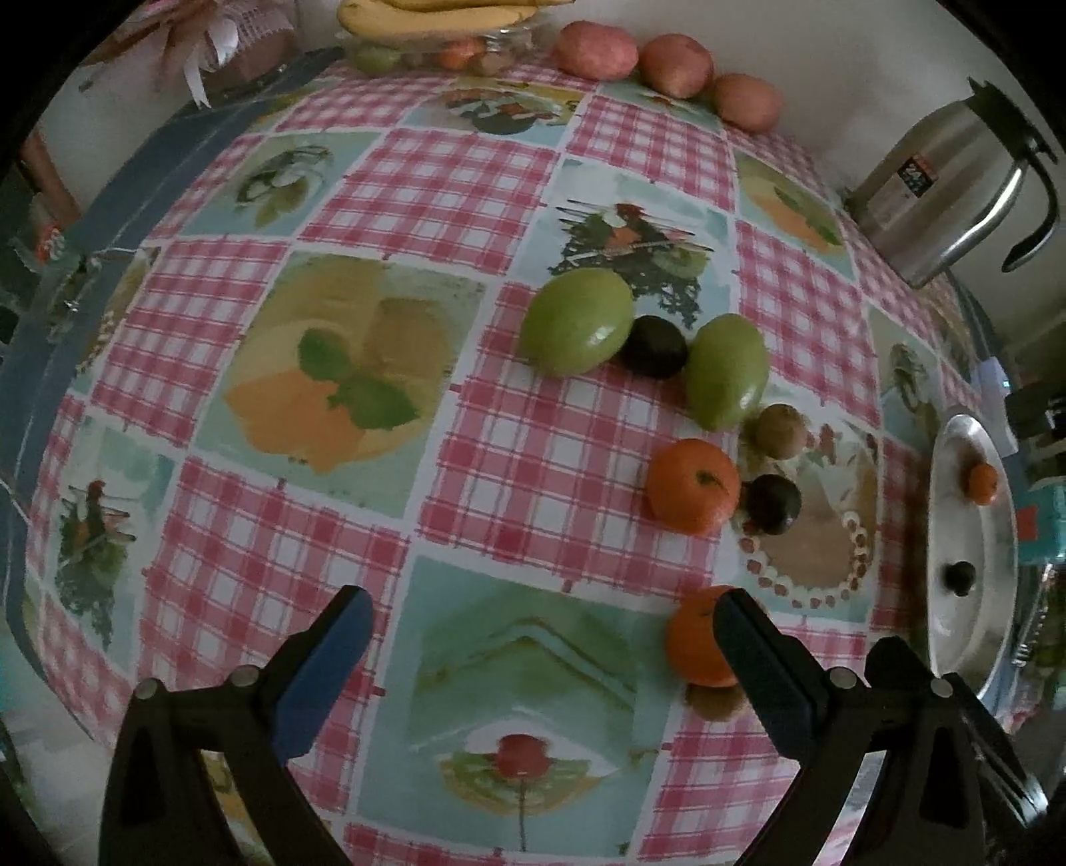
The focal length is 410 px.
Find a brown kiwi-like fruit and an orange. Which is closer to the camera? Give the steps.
Brown kiwi-like fruit: pixel (779, 430), depth ≈ 16.3 cm
Orange: pixel (693, 485), depth ≈ 14.1 cm
Compare the depths: 14.1 < 16.3
Closer to the camera: orange
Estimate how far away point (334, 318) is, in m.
0.166
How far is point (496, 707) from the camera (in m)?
0.136
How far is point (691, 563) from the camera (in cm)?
16.2
